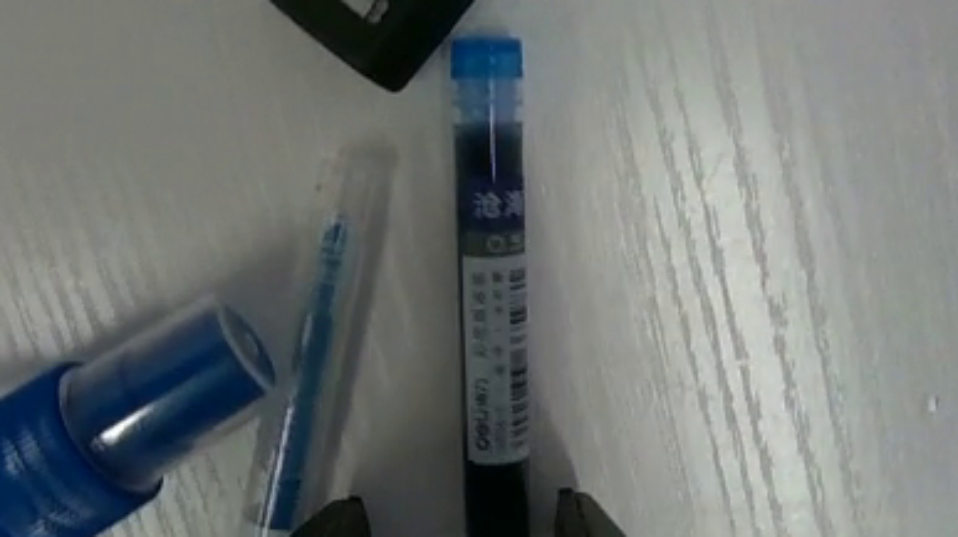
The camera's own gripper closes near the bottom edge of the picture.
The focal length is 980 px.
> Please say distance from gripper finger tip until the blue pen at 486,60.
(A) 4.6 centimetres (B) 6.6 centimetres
B
